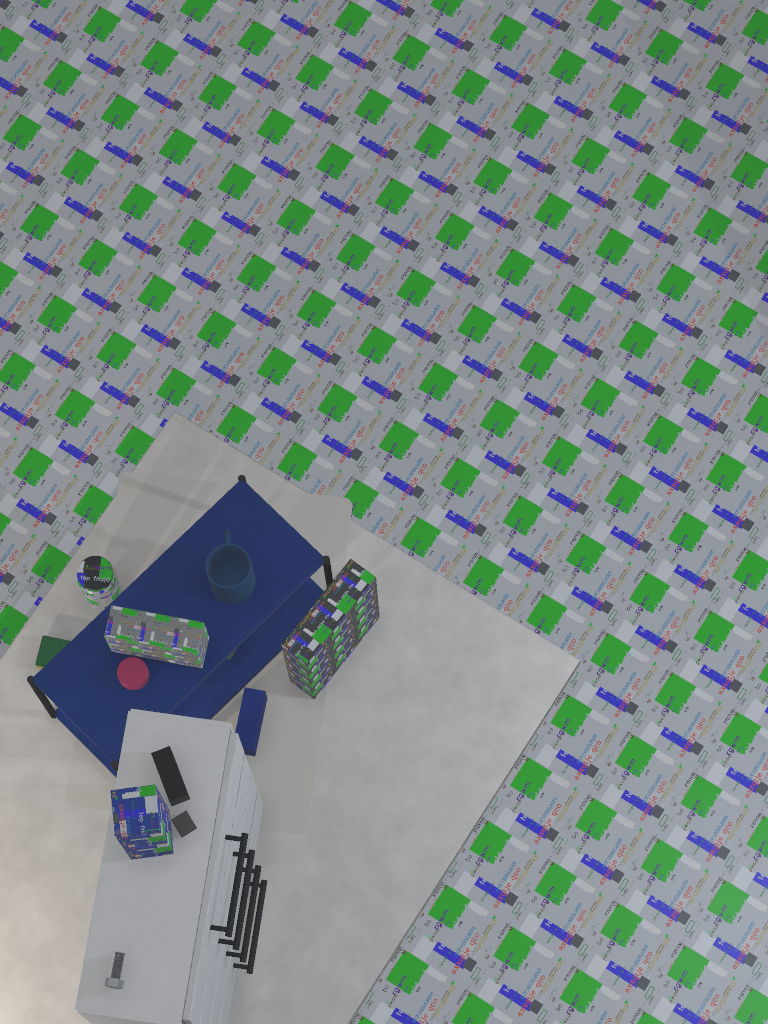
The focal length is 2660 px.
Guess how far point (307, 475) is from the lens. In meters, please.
Close to 5.78 m.
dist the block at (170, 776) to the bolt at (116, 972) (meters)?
About 0.31 m.
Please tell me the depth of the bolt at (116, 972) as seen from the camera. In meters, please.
It's roughly 4.03 m from the lens.
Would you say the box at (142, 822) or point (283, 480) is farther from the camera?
Point (283, 480), by depth.
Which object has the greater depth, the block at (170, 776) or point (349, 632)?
Point (349, 632) is the farther one.
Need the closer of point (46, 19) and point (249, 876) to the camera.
Point (249, 876) is in front.
